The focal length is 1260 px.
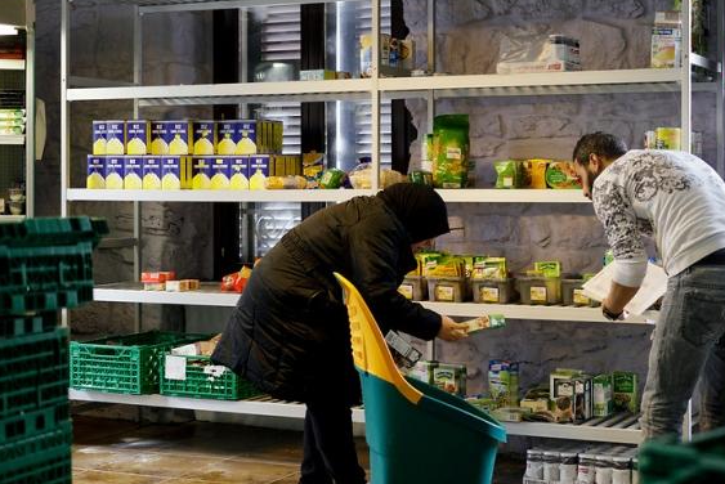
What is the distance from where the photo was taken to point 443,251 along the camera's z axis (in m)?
6.29

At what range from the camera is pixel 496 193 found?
571 centimetres

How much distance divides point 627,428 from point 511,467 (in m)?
0.88

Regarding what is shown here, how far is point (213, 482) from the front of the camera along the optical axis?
5908 mm

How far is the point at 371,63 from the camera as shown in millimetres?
6123

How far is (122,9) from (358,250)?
3.55 m

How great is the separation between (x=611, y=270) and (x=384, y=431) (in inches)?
45.6

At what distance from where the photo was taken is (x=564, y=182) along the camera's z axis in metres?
5.63

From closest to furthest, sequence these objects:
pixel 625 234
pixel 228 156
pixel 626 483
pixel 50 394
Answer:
pixel 50 394 → pixel 625 234 → pixel 626 483 → pixel 228 156

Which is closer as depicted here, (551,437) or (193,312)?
(551,437)

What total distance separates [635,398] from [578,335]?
0.49 metres

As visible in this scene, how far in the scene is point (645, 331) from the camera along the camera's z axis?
238 inches

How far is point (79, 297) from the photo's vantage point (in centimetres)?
308

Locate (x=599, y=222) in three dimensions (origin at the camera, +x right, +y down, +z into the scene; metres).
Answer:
(1.16, -0.10, 6.13)

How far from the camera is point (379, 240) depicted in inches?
186

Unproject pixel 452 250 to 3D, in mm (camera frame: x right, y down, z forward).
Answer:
(465, 43, 6509)

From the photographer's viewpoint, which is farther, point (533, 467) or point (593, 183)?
point (533, 467)

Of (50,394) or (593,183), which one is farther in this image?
(593,183)

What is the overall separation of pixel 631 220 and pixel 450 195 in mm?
1401

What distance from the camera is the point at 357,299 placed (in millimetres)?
4325

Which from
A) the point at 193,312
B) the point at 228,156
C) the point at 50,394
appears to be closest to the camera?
the point at 50,394

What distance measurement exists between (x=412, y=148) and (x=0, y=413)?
4.05 m

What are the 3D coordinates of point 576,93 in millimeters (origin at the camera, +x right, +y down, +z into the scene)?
(1050, -730, 6144)
